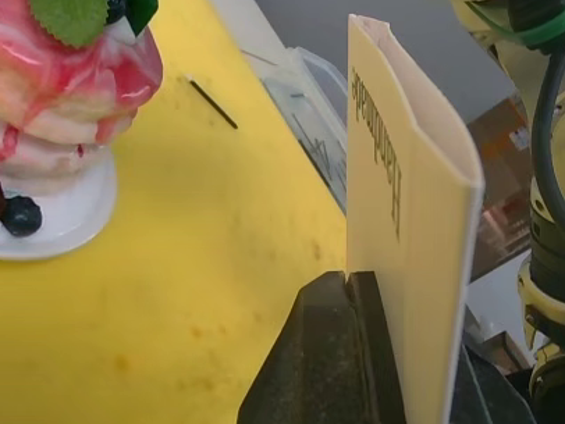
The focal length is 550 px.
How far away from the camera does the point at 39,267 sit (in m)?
0.197

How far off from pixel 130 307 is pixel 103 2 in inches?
4.41

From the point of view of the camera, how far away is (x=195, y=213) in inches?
11.53

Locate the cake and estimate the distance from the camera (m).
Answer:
(9, 63), 0.153 m

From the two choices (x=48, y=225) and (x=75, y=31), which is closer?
(x=75, y=31)

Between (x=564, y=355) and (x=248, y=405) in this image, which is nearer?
(x=248, y=405)

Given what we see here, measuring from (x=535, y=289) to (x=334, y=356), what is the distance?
0.228 m

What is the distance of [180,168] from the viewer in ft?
1.005

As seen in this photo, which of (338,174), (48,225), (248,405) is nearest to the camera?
(248,405)

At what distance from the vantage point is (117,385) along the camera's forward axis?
0.190m

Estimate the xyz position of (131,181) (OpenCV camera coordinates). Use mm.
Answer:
(-71, -14, 266)

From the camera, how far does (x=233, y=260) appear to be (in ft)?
0.967

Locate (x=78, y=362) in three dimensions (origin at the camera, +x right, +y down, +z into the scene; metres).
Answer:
(-0.068, 0.051, 0.185)

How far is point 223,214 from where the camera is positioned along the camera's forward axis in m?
0.314

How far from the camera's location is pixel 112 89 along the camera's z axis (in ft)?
0.576

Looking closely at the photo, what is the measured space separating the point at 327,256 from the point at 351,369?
0.332 m

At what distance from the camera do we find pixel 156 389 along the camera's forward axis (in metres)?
0.203

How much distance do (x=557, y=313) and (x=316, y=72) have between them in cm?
38.5
